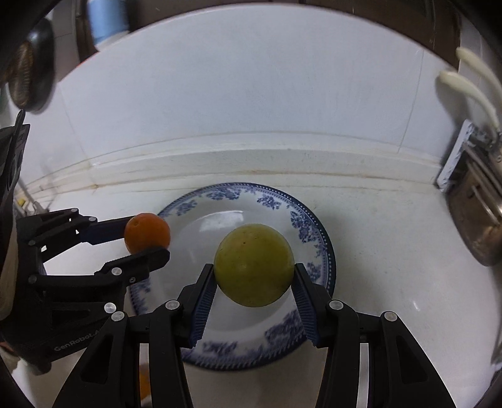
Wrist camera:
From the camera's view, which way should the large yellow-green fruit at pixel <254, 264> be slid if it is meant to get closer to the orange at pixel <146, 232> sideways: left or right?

Left.

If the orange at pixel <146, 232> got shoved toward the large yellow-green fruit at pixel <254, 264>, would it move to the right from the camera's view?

Yes.

